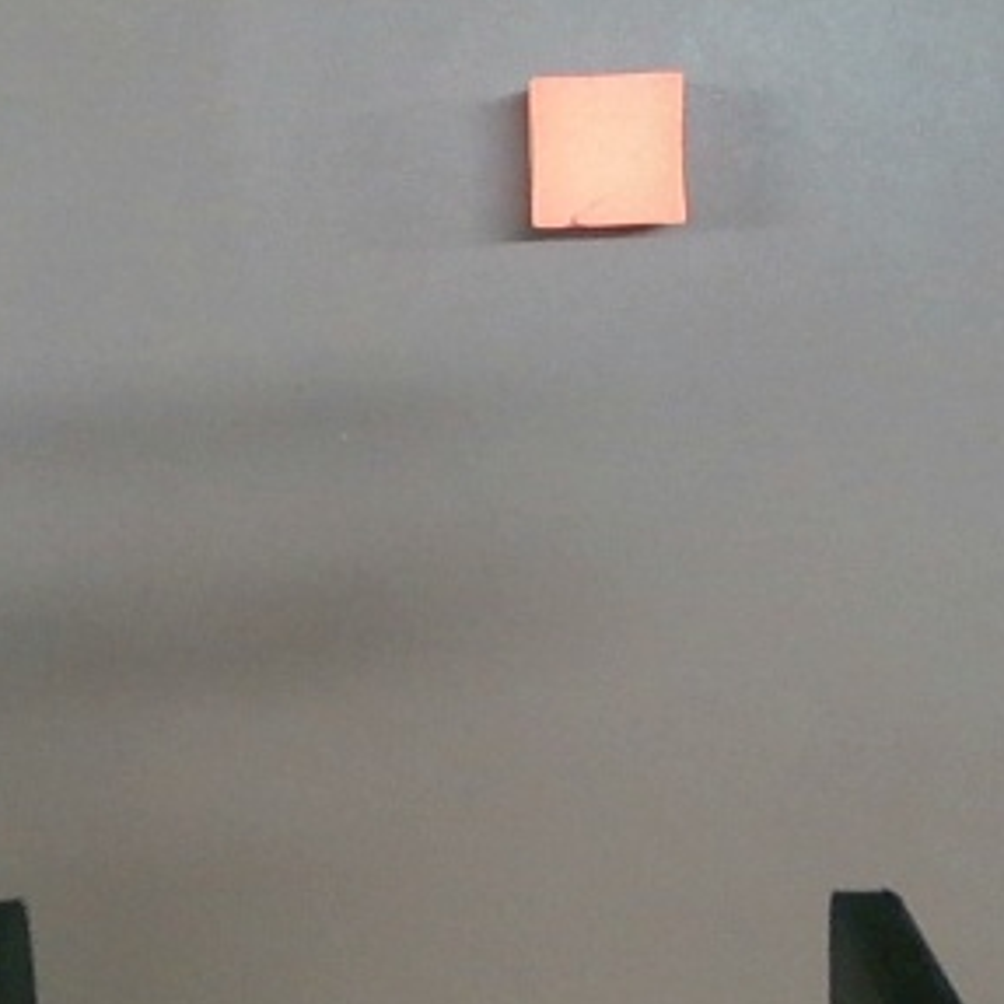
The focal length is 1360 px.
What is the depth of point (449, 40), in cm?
58.6
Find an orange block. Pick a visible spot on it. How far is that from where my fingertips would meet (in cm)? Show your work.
Where the fingertips would meet: at (433, 914), depth ≈ 16.4 cm
Orange block: at (603, 127), depth ≈ 54.0 cm
Forward = object depth - fingertip depth = 54.0 - 16.4 = 37.6 cm
Right of the fingertips ≈ 4.3 cm
Down from the fingertips ≈ -17.7 cm
Straight-line distance = √(forward² + right² + down²) = √(37.6² + 4.3² + (-17.7)²) = 41.8 cm
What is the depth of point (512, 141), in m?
0.593
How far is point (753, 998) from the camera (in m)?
0.657
